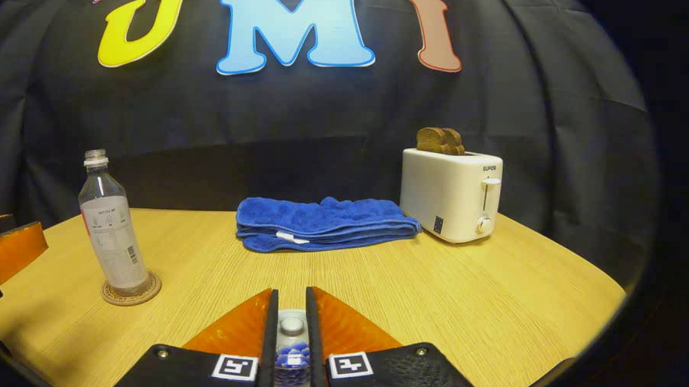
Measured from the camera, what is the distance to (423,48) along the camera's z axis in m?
0.542

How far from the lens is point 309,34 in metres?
0.470

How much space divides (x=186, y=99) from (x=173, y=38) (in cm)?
21.3

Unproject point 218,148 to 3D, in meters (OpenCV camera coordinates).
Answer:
(-0.284, -0.118, 0.503)

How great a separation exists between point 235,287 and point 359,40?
2.049ft

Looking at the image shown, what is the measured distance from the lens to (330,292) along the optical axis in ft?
0.896

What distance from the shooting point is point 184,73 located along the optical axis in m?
0.432

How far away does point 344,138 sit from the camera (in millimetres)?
553

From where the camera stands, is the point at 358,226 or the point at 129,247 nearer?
the point at 129,247

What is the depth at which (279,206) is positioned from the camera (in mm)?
503

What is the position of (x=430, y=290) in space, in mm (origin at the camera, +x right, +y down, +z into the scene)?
(113, 134, 274)

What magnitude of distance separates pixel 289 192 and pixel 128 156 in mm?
445

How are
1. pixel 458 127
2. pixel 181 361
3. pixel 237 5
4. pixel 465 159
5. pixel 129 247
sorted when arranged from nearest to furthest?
1. pixel 181 361
2. pixel 129 247
3. pixel 465 159
4. pixel 237 5
5. pixel 458 127

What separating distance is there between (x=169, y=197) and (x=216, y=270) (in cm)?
35.9

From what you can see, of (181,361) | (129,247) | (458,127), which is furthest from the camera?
(458,127)

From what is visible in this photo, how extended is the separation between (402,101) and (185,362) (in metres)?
0.636

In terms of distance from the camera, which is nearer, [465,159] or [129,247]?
[129,247]

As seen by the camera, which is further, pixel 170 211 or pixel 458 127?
pixel 458 127

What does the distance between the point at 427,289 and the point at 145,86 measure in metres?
0.745

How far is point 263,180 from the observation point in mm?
547

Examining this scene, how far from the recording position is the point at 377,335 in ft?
0.304

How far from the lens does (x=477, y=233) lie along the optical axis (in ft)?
1.277

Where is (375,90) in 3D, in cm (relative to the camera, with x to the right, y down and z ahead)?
(8.6, -27.3, 53.9)
